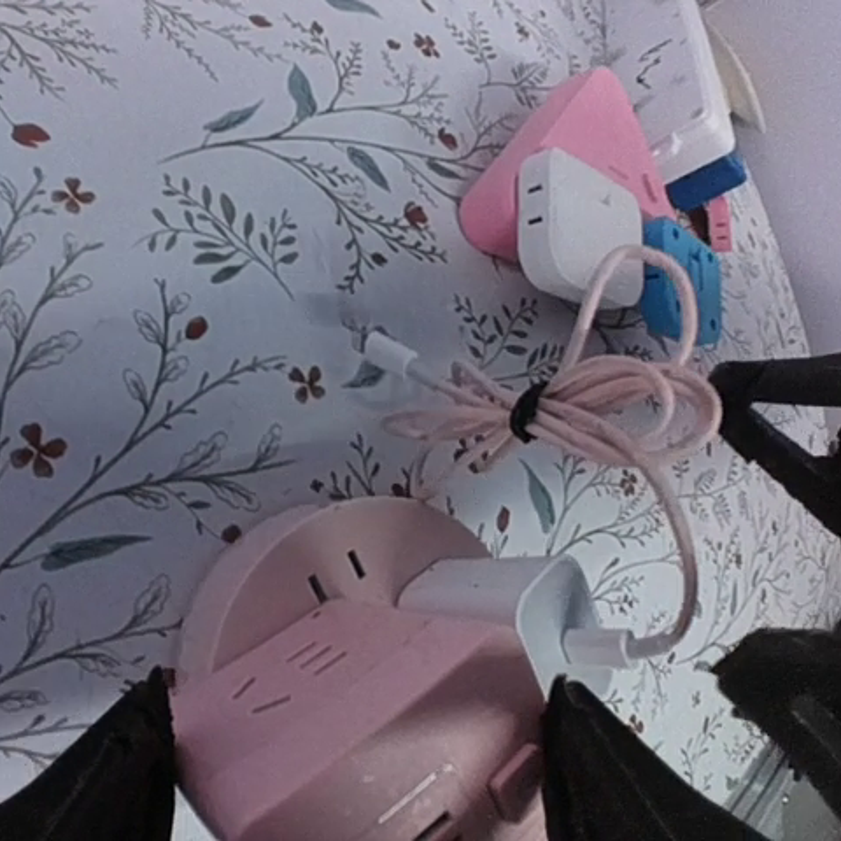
Question: How far is it from the fingertips to the white adapter located at (577,214)?
Answer: Approx. 18.6 centimetres

